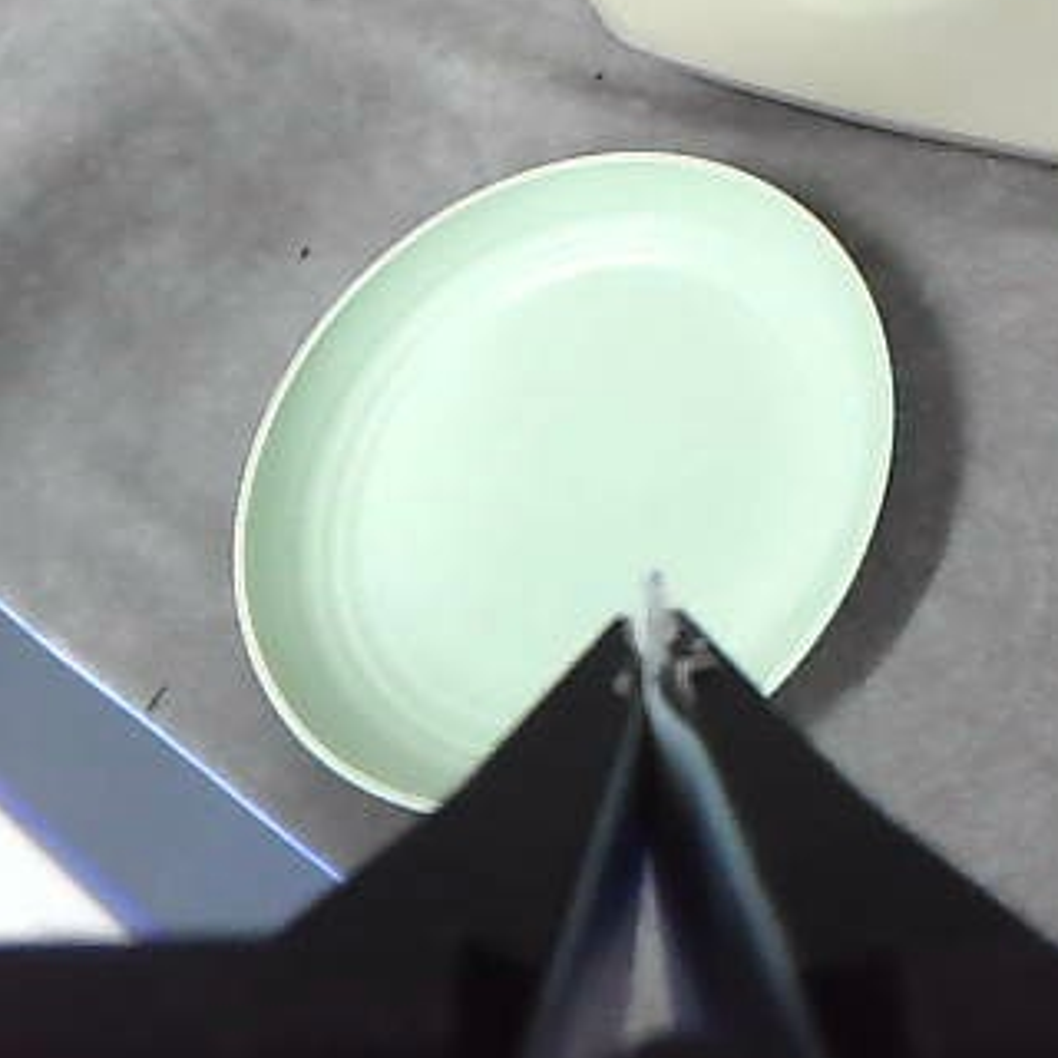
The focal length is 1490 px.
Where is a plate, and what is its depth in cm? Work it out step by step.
Position in the image: (610, 378)
Edge pixels: (235, 575), (883, 346)
Apparent size = √((883 - 235)² + (575 - 346)²) = 687 px
Physical size ≈ 19.6 cm
Distance from the camera = focal length · physical size / apparent size = 1490 · 19.6 / 687 = 42.5 cm
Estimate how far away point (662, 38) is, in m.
0.454
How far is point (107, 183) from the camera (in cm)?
57.1
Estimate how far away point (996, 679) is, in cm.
35.4
